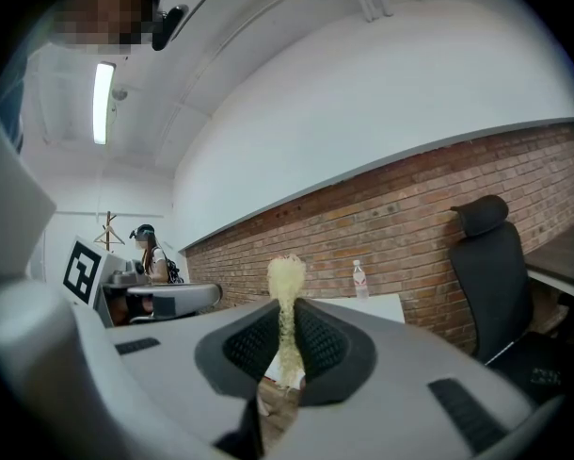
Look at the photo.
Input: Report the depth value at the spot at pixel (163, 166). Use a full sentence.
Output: In camera coordinates, the spot at pixel (163, 166) has a depth of 2242 millimeters.
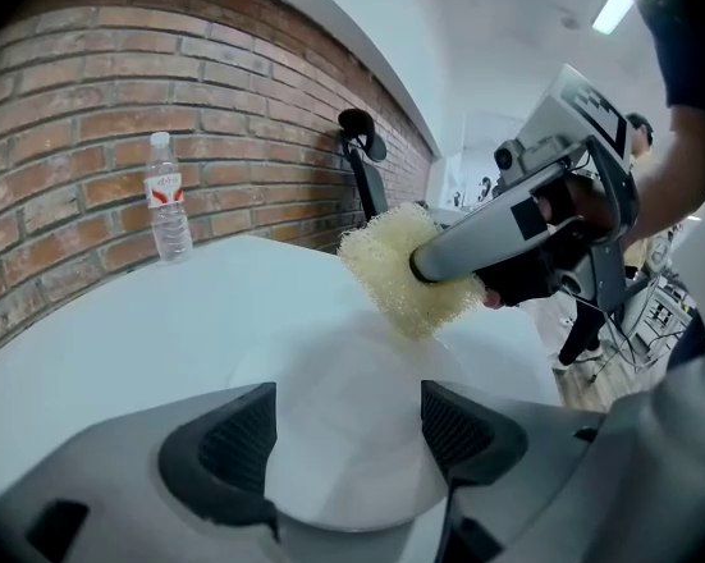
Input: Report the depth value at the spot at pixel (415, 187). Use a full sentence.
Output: In camera coordinates, the spot at pixel (415, 187) has a depth of 1807 millimeters.
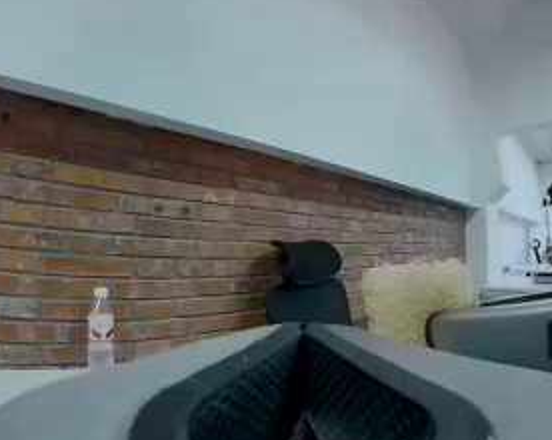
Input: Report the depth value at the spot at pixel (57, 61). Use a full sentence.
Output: In camera coordinates, the spot at pixel (57, 61) has a depth of 551 millimeters.
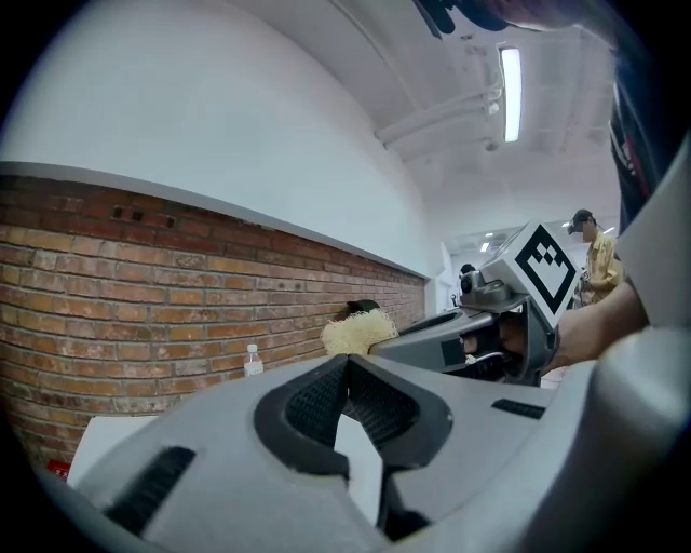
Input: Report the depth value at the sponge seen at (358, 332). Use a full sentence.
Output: In camera coordinates, the sponge seen at (358, 332) has a depth of 140 millimeters.
